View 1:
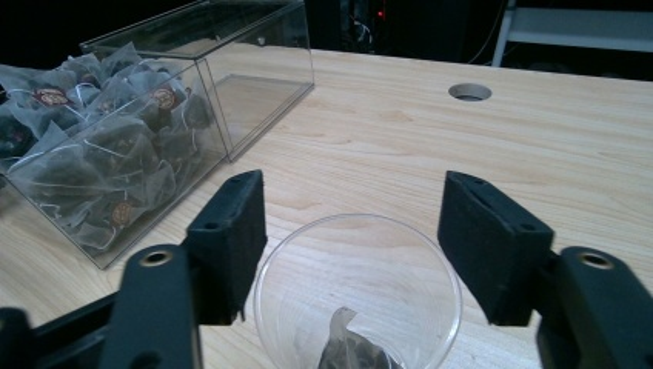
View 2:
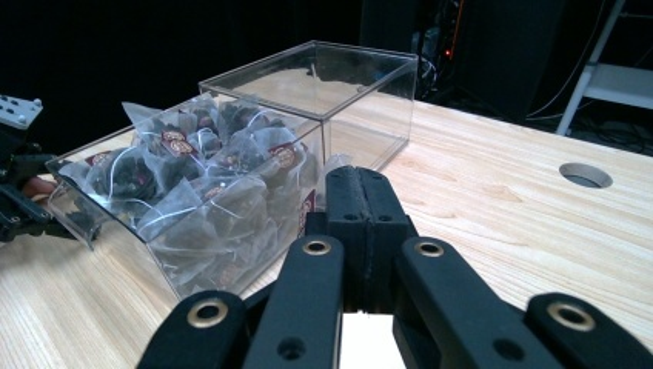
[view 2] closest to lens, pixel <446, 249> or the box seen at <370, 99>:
pixel <446, 249>
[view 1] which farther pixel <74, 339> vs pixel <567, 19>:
pixel <567, 19>
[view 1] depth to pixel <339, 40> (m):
1.6
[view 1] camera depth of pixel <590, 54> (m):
1.8
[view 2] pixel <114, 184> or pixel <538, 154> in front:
pixel <114, 184>
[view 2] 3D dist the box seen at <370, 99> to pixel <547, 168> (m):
0.2
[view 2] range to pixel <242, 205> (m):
0.2
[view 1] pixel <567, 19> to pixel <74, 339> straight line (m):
2.1
